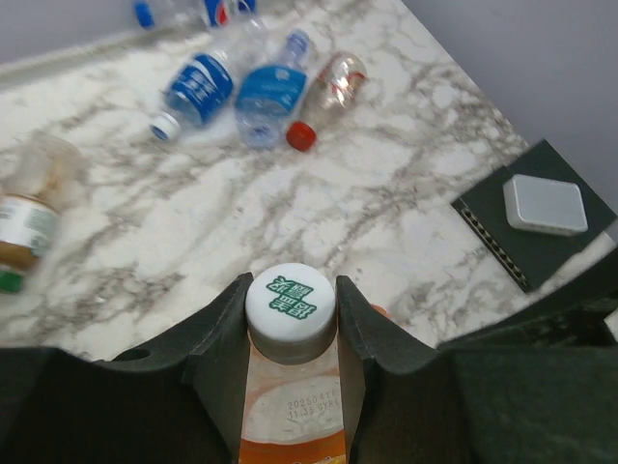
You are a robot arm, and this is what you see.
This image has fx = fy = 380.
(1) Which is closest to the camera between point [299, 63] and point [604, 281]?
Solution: Point [604, 281]
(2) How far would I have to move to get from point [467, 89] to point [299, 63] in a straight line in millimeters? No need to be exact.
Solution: 289 mm
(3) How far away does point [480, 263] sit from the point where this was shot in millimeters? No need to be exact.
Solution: 511 mm
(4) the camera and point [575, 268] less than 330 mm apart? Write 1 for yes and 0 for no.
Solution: 0
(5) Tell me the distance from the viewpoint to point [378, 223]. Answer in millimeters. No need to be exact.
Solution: 503 mm
